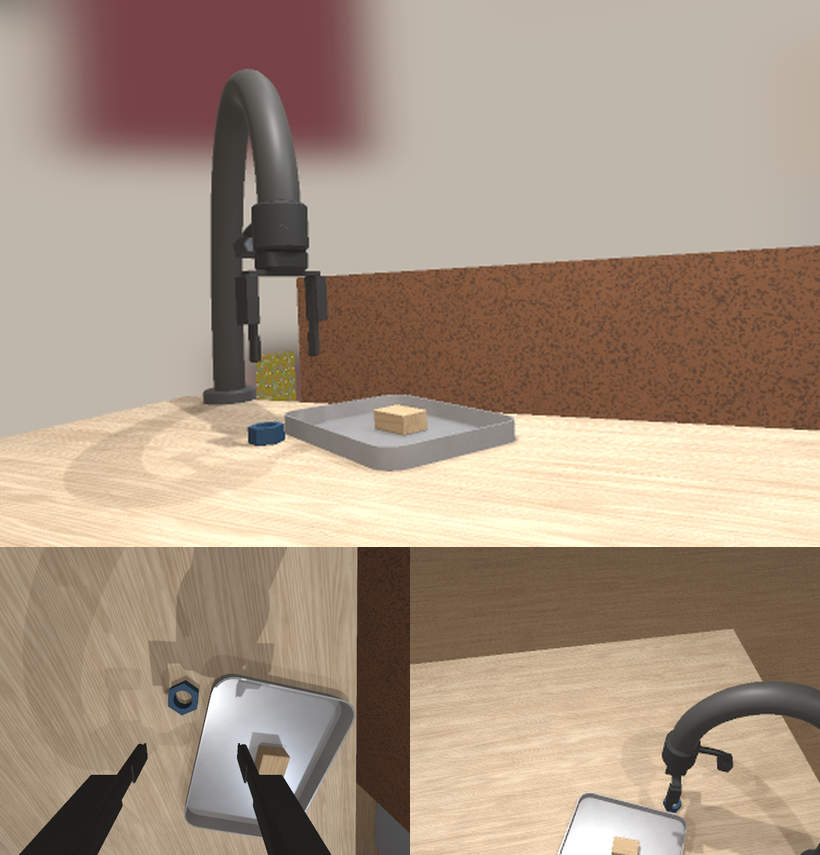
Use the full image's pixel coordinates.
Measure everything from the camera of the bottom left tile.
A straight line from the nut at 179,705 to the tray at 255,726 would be 12 centimeters long.
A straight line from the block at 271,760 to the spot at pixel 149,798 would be 22 centimeters long.
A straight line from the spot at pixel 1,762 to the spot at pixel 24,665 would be 18 centimeters long.
